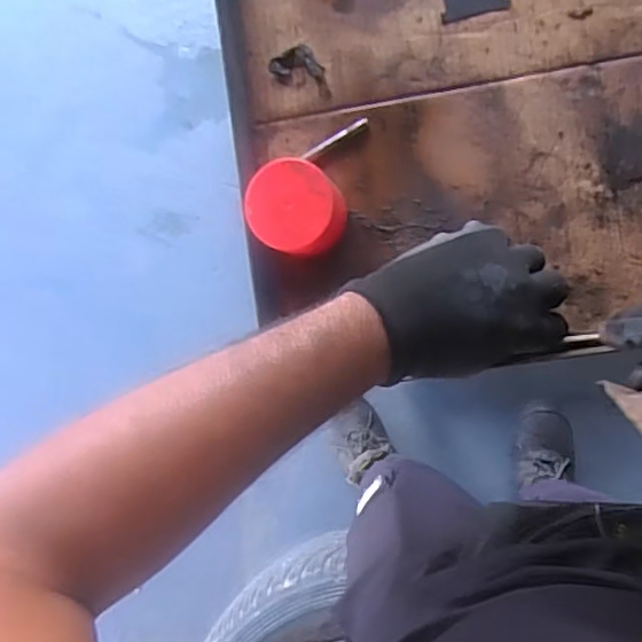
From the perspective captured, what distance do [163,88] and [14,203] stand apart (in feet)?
1.323

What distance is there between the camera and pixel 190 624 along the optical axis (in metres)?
1.364

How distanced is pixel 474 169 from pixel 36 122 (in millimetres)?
1242

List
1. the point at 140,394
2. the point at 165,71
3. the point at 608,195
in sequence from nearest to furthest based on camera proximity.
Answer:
the point at 140,394 → the point at 608,195 → the point at 165,71

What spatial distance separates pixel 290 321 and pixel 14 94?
134.4 centimetres

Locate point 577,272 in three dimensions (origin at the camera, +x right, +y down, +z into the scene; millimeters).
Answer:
(190, -36, 476)

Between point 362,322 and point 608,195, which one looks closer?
point 362,322

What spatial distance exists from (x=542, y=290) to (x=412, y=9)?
0.802 ft

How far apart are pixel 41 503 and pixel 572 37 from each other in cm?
45.6

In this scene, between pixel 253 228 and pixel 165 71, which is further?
pixel 165 71

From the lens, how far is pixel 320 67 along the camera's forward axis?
51.7 centimetres

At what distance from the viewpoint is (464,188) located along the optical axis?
494mm

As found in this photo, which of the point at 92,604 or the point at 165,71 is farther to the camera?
the point at 165,71

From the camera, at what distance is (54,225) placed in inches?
59.16

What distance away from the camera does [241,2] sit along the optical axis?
534 mm

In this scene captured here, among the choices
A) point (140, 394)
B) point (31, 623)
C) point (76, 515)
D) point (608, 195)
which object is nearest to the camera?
point (31, 623)

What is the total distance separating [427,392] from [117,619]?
75.1 centimetres

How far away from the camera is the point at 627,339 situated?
38.8 centimetres

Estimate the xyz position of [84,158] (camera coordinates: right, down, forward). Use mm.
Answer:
(-496, -342, 1469)

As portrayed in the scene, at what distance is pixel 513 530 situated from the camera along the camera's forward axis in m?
0.535

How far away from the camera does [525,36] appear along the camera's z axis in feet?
1.597

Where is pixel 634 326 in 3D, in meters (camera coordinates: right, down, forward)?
(0.187, 0.003, 0.380)

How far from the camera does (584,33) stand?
47.7 centimetres
